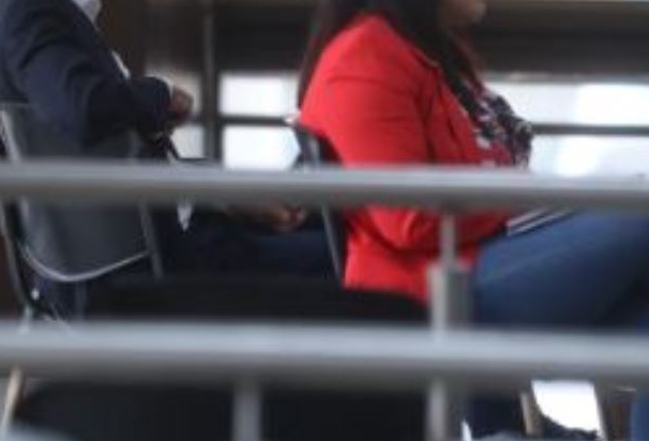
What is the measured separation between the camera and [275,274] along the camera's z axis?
1075cm

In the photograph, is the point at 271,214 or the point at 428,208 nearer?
the point at 428,208

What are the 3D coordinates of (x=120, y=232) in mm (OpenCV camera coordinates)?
(-325, 20, 10311)

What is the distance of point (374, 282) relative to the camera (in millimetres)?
9617

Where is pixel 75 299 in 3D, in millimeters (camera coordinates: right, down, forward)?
(-399, 126, 10397)

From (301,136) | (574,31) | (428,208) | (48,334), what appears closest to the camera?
(48,334)

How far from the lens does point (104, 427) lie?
20.1ft

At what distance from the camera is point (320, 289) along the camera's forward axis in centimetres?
631

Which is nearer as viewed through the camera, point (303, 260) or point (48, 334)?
point (48, 334)

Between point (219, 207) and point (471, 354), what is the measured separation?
560 cm

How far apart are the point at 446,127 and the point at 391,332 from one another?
517 centimetres

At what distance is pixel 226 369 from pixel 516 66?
1347 centimetres

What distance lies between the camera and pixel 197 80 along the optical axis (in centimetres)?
1737

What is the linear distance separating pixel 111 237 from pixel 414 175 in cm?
408

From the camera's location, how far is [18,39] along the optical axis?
35.2ft

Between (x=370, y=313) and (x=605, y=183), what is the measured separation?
0.99 ft

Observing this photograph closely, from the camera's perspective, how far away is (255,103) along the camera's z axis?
18096 millimetres

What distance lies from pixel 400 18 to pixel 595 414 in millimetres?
2384

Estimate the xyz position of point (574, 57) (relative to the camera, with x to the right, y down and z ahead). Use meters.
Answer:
(0.70, -0.46, 18.10)

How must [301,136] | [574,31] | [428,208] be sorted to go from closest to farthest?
[428,208] < [301,136] < [574,31]

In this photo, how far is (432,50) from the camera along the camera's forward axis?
10126 millimetres

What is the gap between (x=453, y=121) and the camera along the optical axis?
33.0 ft

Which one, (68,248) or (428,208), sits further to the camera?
(68,248)
